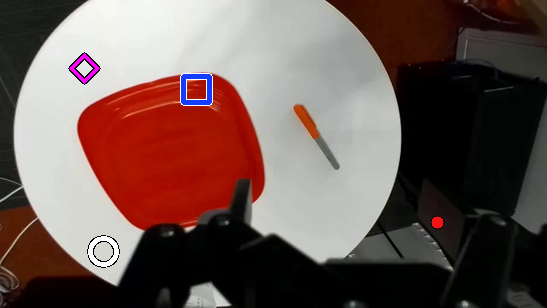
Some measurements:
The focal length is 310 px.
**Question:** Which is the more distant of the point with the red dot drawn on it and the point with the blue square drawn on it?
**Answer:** the point with the blue square drawn on it

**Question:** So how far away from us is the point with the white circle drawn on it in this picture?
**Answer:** 0.553 m

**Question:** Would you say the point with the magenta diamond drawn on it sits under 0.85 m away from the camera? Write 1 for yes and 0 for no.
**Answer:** 1

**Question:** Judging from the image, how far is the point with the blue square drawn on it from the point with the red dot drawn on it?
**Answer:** 0.382 m

